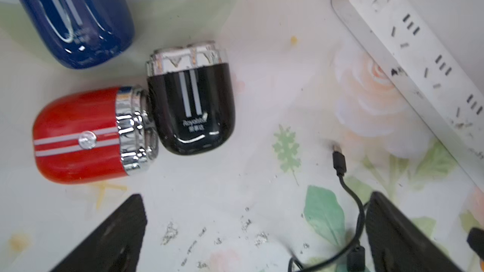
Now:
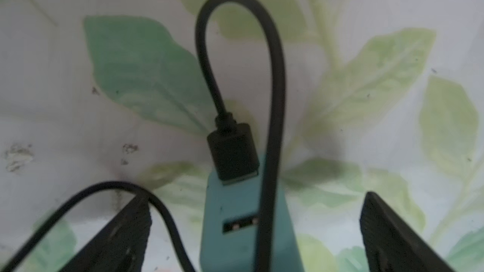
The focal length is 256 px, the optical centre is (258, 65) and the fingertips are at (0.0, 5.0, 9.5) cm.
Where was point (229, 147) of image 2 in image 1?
[356, 257]
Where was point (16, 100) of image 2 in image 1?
[272, 212]
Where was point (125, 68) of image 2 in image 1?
[316, 208]
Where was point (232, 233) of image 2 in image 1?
out of view
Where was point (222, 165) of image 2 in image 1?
[351, 265]
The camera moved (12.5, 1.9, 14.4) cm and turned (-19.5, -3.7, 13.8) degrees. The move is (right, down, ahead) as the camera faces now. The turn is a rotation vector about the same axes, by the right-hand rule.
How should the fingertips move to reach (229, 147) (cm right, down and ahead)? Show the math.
Same point in image 1: (356, 257)
Lens distortion: small
Corrected for the turn = (356, 257) rotated by (19.5, 3.7, -13.8) degrees = (387, 124)
Parallax in x = 387 - 229 = 158 px
Pixels from centre = 387 - 258 = 129 px
Depth = (focal length · move right - pixels from centre · move ahead) / parallax = (256 · 12.5 - 129 · 14.4) / 158 = (3200 - 1857.6) / 158 = 1342.4 / 158 = 8.5 cm
Right of the camera ≈ -1.0 cm
Down from the camera ≈ 2.5 cm
Offset = (right, down, depth) - fingertips = (-1.0, 2.5, 8.5) - (0.0, 5.0, 9.5) = (-1.0, -2.5, -1.0) cm
Would the fingertips close on that exact spot? no
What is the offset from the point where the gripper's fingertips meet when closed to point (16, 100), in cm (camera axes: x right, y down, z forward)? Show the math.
Same point in image 1: (272, 212)
Lens distortion: small
Corrected for the turn = (272, 212) rotated by (19.5, 3.7, -13.8) degrees = (307, 105)
Parallax in x = 307 - 16 = 291 px
Pixels from centre = 307 - 258 = 49 px
Depth = (focal length · move right - pixels from centre · move ahead) / parallax = (256 · 12.5 - 49 · 14.4) / 291 = (3200 - 705.6) / 291 = 2494.4 / 291 = 8.6 cm
Right of the camera = (x - centre x) · depth / focal length = (16 - 258) · 8.6 / 256 = -8.1 cm
Down from the camera = (y - centre y) · depth / focal length = (100 - 65) · 8.6 / 256 = 1.2 cm
Offset = (right, down, depth) - fingertips = (-8.1, 1.2, 8.6) - (0.0, 5.0, 9.5) = (-8.1, -3.8, -0.9) cm
Would the fingertips close on that exact spot? no
